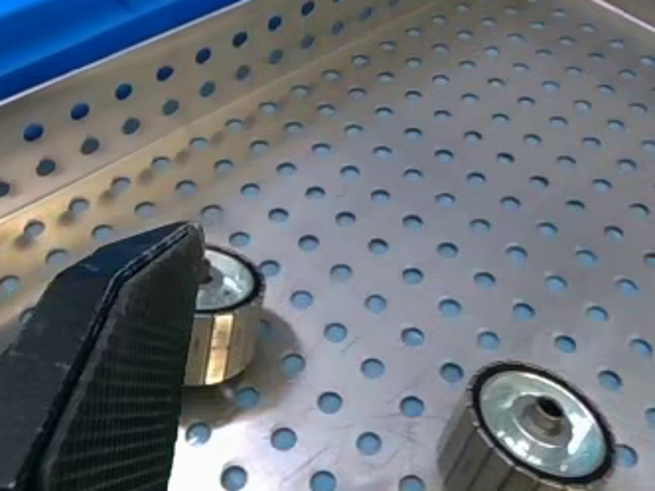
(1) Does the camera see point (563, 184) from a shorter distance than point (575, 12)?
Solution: yes
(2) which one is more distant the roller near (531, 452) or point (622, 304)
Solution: point (622, 304)
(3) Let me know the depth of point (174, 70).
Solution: ~25.0 cm
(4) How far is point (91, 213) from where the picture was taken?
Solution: ~24.1 cm
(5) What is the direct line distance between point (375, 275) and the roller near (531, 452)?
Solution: ~7.5 cm
